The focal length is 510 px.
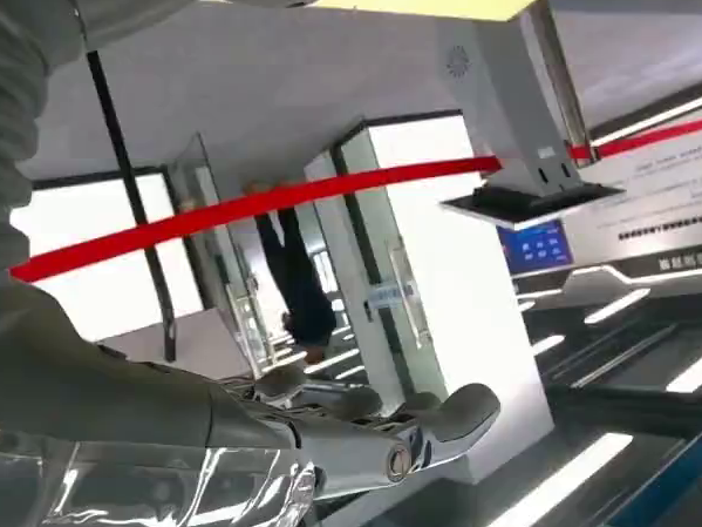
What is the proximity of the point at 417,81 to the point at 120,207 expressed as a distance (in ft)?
6.449

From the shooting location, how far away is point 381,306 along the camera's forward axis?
3.890 m

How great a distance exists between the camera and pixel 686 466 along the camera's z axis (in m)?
2.585

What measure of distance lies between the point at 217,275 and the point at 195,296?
0.213 m

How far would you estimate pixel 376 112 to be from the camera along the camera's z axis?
137.97 inches

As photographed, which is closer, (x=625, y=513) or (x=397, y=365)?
(x=625, y=513)

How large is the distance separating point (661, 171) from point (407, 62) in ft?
14.089

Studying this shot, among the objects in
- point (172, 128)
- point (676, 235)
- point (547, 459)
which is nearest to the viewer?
point (172, 128)

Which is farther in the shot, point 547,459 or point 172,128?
point 547,459

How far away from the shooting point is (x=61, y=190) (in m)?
2.812

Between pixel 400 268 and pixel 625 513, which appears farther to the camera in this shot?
pixel 400 268

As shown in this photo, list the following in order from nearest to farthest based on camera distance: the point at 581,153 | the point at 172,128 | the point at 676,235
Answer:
the point at 581,153 < the point at 172,128 < the point at 676,235

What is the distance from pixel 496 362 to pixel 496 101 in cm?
263.9

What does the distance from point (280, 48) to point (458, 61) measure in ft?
3.845

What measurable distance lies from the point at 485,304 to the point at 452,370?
578 millimetres

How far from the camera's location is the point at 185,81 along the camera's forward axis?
7.839 ft

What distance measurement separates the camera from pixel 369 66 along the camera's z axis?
2.835m

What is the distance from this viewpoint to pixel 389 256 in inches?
142.61

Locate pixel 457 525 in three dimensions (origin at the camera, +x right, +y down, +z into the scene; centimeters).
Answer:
(66.9, 163.6, 308.9)

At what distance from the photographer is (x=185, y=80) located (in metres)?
2.375

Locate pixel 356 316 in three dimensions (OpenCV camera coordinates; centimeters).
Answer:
(5.5, 44.6, 426.3)

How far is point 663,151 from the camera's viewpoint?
564.0cm

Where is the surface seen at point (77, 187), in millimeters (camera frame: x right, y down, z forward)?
(-1509, -421, 2860)
